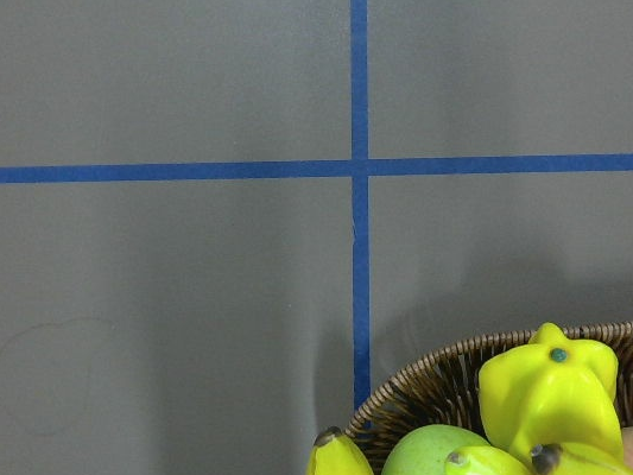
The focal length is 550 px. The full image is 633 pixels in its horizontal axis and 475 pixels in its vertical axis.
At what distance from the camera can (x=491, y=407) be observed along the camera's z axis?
26.1 centimetres

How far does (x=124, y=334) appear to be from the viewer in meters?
0.343

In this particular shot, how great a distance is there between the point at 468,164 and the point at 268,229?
0.128m

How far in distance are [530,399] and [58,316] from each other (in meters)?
0.278

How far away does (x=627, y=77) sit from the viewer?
323mm

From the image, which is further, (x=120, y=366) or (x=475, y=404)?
(x=120, y=366)

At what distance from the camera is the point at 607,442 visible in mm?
226

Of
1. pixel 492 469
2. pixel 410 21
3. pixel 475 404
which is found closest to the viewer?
pixel 492 469

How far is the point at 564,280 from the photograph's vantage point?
1.063ft

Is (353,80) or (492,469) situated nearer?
(492,469)

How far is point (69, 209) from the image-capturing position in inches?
13.67

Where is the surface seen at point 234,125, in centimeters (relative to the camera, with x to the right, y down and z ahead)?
(-5.0, -6.9, 34.1)

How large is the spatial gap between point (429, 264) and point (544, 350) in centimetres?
10.3

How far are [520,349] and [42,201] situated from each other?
0.293 metres

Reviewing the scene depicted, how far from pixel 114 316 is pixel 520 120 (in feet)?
0.906

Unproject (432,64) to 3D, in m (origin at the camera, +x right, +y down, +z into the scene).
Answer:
(0.071, -0.105, 0.332)

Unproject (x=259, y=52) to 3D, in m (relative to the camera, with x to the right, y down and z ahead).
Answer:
(-0.035, -0.113, 0.340)

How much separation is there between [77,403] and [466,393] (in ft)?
0.781

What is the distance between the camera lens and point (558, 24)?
1.073ft

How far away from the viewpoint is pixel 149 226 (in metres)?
0.343

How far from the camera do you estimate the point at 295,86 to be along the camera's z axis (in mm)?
338

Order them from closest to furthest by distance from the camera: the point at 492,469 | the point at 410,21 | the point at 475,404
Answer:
the point at 492,469 < the point at 475,404 < the point at 410,21
